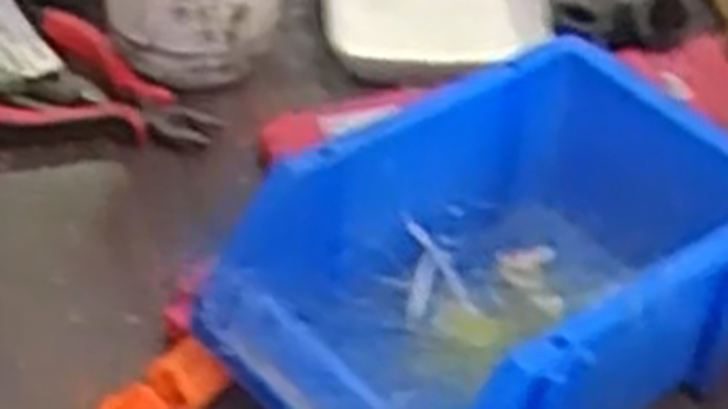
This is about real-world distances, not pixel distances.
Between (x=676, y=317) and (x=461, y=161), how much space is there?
0.122 meters

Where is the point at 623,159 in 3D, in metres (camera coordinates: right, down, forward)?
(0.101, -0.018, 0.604)

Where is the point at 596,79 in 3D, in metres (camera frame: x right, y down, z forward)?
(0.088, -0.048, 0.587)

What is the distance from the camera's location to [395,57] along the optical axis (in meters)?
0.700

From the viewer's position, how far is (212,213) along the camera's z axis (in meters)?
0.628

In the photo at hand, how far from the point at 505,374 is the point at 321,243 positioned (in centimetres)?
10.3

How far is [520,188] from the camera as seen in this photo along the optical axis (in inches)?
24.25

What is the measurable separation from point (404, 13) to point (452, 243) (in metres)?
0.166

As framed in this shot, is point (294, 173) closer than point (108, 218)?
Yes

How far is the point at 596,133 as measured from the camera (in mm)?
603

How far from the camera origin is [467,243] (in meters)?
0.623

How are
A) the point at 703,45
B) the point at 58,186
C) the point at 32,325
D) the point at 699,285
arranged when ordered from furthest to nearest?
the point at 703,45
the point at 58,186
the point at 32,325
the point at 699,285

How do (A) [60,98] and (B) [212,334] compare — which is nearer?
(B) [212,334]

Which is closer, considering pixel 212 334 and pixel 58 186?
pixel 212 334

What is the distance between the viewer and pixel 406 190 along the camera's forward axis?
1.890 feet

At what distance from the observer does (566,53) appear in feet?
1.933

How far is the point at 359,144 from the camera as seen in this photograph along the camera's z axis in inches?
22.09

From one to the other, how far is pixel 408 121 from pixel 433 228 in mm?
47

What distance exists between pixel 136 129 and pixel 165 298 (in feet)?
0.391

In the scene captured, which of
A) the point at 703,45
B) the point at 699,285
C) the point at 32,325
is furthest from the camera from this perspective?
the point at 703,45

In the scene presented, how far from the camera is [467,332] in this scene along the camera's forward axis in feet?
1.909

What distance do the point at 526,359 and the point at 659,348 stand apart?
0.219 ft

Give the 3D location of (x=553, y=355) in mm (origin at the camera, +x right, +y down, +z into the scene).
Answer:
(58, 46, 471)
